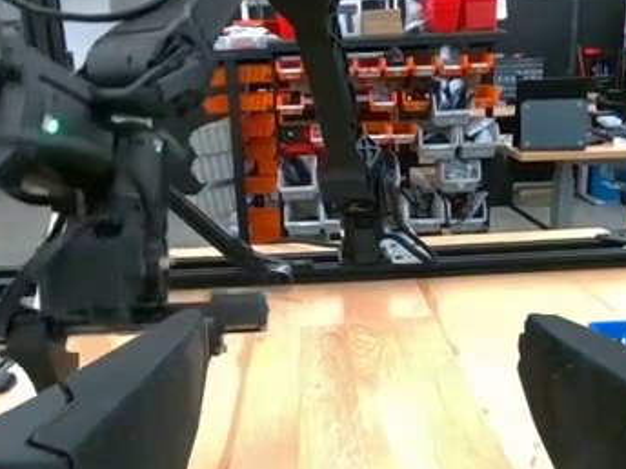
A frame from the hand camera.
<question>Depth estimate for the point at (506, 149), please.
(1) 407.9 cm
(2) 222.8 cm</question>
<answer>2</answer>
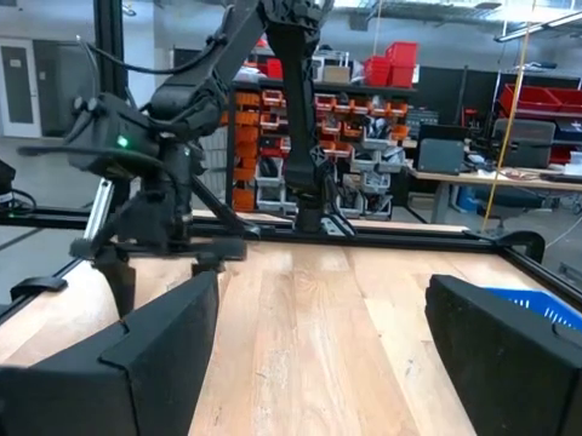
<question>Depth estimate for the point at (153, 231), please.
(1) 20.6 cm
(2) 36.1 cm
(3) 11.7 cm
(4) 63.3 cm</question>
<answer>2</answer>
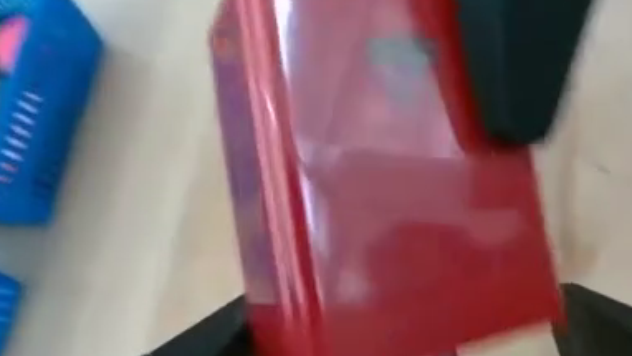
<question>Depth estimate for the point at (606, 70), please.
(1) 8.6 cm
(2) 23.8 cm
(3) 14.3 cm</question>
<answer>2</answer>
